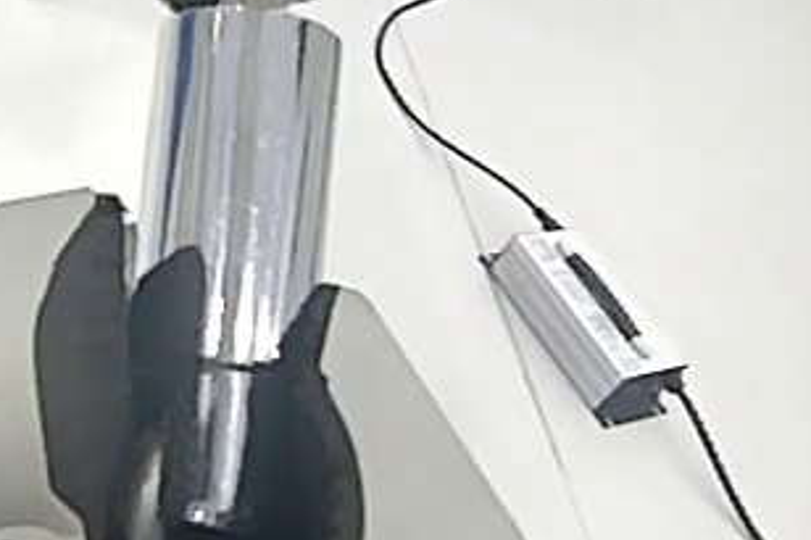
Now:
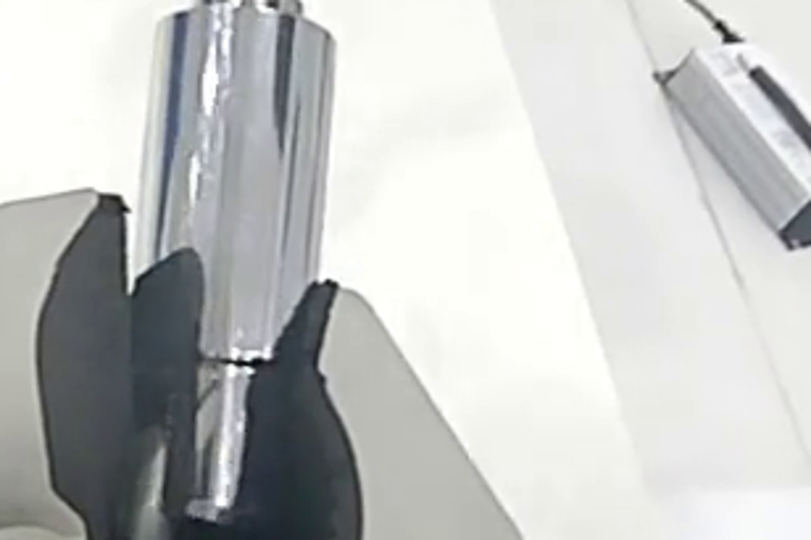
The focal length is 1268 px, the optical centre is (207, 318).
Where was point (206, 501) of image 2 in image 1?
moved
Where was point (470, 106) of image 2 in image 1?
hidden
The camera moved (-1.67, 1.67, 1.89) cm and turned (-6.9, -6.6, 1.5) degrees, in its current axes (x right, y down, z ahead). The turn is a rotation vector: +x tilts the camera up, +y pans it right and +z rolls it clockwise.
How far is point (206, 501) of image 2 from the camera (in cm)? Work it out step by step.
Same point in image 1: it moved, so can't triangulate
Depth ≈ 11.5 cm
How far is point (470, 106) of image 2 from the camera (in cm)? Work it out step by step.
Same point in image 1: hidden, so can't triangulate
Depth ≈ 49.8 cm
